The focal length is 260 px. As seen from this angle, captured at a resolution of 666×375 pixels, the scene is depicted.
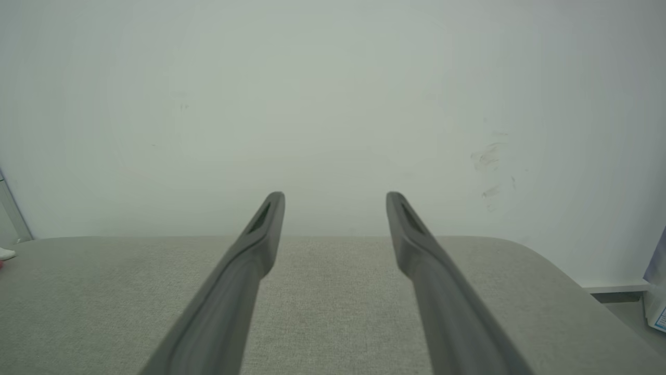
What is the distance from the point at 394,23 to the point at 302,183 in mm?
411

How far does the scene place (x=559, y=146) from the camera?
1.915ft

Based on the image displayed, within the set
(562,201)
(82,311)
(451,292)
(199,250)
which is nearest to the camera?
(451,292)

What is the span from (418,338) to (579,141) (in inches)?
25.17

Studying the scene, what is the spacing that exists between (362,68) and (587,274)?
0.849 m

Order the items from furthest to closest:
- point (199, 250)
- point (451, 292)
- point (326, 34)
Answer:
point (326, 34)
point (199, 250)
point (451, 292)

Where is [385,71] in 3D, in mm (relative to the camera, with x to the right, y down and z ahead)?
(119, -251, 555)

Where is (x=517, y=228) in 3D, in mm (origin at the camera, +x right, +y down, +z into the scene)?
(488, 114, 655)

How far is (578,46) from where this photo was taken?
1.689ft

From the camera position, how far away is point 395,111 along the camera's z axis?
1.906ft

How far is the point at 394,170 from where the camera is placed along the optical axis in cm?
62.5

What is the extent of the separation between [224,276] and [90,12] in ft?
2.729

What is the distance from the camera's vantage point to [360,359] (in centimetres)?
24.8

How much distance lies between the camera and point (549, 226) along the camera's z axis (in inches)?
25.52

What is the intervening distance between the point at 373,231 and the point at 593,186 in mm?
564

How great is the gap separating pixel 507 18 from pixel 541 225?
510 millimetres

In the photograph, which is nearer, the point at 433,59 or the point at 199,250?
the point at 199,250

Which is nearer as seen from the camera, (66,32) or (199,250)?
(199,250)

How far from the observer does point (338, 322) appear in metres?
0.290

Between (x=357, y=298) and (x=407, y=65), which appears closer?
(x=357, y=298)

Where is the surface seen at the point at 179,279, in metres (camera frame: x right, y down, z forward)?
(-0.225, 0.140, 0.368)

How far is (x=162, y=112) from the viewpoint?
2.008 ft

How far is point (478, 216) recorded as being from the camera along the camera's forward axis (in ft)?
2.135
